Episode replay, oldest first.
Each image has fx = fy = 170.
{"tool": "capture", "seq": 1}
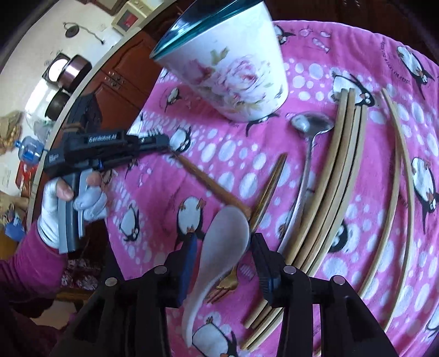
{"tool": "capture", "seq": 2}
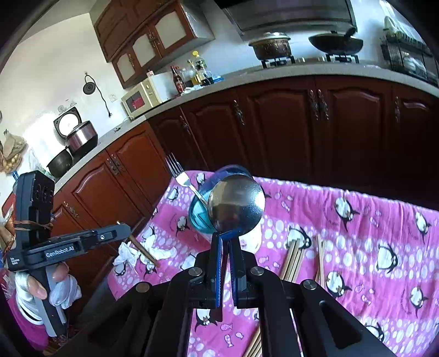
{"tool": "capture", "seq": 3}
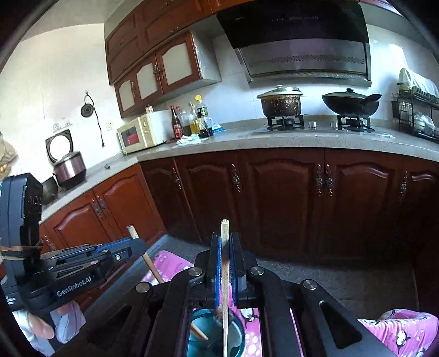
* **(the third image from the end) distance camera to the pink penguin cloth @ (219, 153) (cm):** 17.4
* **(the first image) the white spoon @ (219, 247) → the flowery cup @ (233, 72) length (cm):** 13.8
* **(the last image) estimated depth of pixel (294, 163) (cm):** 65.9
